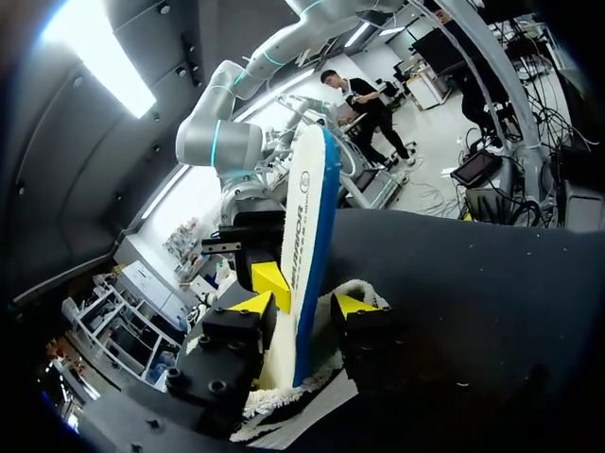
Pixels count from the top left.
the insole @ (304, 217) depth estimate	0.11 meters
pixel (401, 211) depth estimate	0.26 meters
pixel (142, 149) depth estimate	2.94 meters
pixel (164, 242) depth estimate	4.09 meters
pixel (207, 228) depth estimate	4.47 meters
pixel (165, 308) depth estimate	3.04 meters
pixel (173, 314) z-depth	3.07 meters
